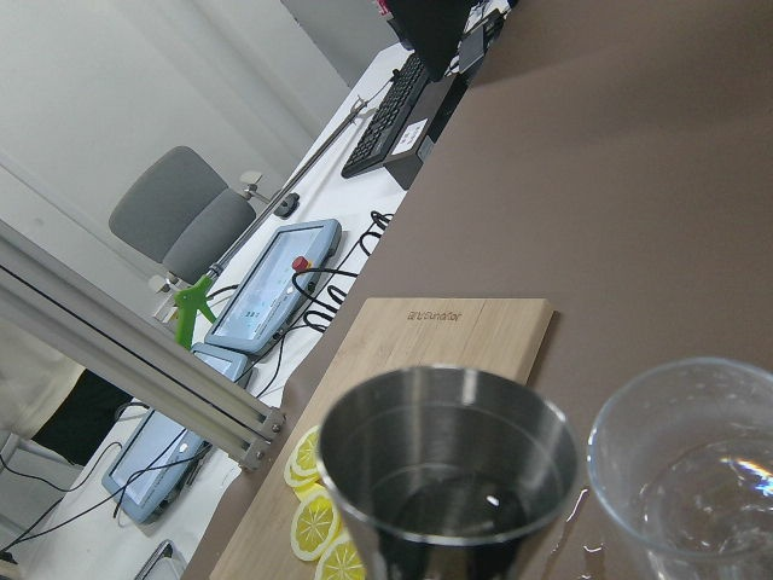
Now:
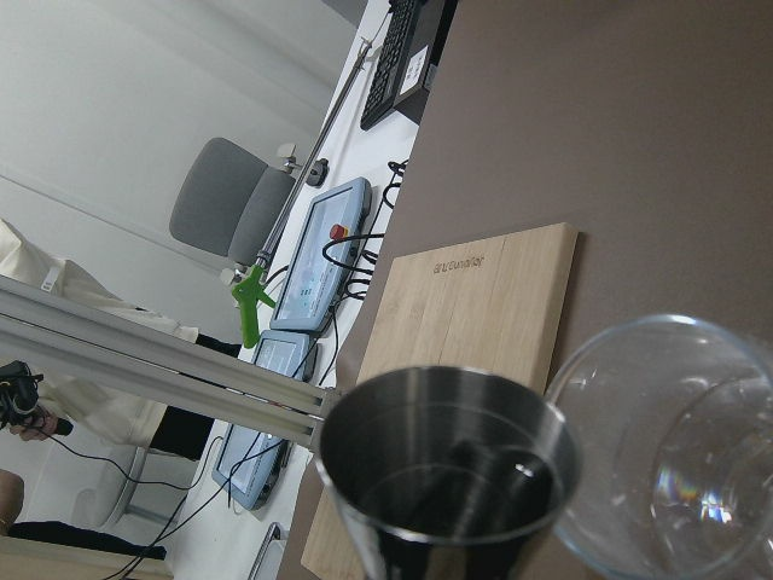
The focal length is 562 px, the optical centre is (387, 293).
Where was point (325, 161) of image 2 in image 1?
[297, 196]
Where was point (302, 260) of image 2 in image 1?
[254, 283]
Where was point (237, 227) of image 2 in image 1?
[180, 238]
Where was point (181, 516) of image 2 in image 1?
[50, 522]
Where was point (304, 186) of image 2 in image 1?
[271, 214]
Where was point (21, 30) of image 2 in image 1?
out of view
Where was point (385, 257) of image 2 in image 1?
[355, 296]
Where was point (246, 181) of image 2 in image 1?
[203, 196]
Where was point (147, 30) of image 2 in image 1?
[143, 27]
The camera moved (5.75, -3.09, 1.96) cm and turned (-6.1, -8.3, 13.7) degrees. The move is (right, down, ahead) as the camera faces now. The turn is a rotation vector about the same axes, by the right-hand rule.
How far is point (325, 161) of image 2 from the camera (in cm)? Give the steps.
Match in image 1: (297, 196)
Lens distortion: small
With the camera's turn undone = (297, 196) rotated by (6.1, 8.3, -13.7) degrees = (350, 150)
Parallax in x = 350 - 325 = 25 px
Pixels from centre = 350 - 387 = -37 px
Depth = (focal length * move right - pixels from centre * move ahead) / parallax = (562 * 5.75 - (-37) * 1.96) / 25 = (3231.5 - (-72.52)) / 25 = 3304.02 / 25 = 132.2 cm
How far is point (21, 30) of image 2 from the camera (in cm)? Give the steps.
Match in image 1: out of view, so can't triangulate
Depth: about 215.6 cm
